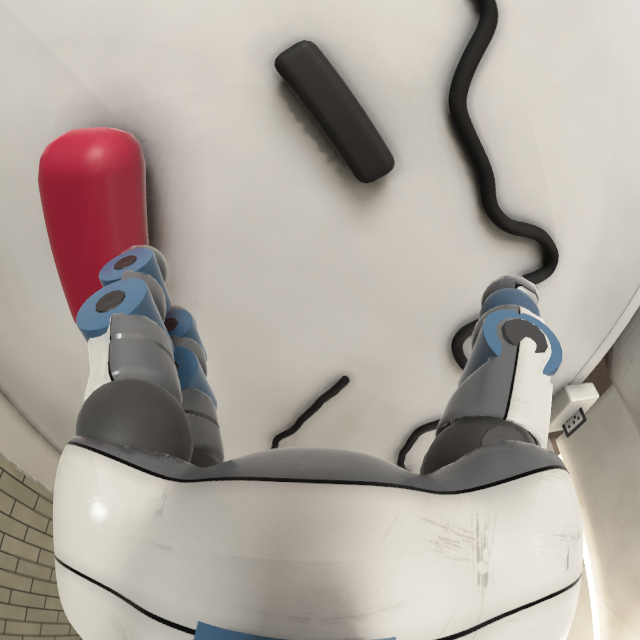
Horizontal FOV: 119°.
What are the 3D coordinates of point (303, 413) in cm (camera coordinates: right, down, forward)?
(-2.1, 11.7, 37.1)

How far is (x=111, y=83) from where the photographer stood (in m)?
0.137

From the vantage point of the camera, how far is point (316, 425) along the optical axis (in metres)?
0.398

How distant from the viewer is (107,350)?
0.191ft

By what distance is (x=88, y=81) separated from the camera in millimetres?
132

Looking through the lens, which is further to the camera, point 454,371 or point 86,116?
point 454,371

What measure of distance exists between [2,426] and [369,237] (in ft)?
3.200

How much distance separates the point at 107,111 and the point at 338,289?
0.782 feet

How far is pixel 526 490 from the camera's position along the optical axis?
3.3cm

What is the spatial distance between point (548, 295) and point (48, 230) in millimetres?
433

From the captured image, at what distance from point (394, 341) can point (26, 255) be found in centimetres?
42.0

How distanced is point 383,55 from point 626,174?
0.773 feet

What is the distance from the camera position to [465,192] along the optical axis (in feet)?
0.628

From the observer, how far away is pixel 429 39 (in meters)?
0.124

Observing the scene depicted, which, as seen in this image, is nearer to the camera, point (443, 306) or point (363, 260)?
point (363, 260)

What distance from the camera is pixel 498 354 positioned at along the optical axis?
6.9cm

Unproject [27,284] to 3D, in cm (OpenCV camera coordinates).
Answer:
(-36.3, -4.4, 25.6)

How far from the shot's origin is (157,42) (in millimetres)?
123

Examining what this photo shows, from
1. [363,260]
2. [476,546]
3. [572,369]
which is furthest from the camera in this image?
[572,369]

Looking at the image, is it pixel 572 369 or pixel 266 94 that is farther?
pixel 572 369

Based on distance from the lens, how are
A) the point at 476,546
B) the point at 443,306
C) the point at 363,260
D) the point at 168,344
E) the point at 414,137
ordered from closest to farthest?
the point at 476,546, the point at 168,344, the point at 414,137, the point at 363,260, the point at 443,306

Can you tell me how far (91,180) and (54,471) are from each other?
3.504 feet

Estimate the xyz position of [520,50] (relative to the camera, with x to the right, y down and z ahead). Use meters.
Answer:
(0.133, -0.179, 0.115)
